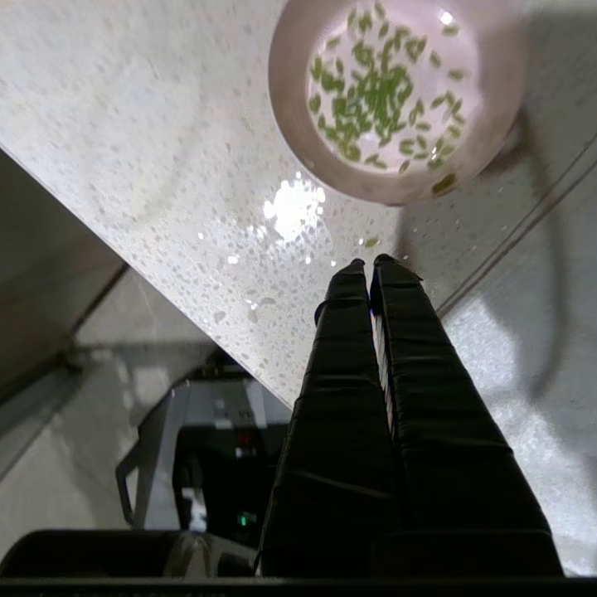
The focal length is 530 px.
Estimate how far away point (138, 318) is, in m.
1.303
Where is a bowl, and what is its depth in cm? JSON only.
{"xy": [458, 38], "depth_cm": 27.9}
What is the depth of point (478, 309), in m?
0.312
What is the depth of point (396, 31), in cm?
28.2
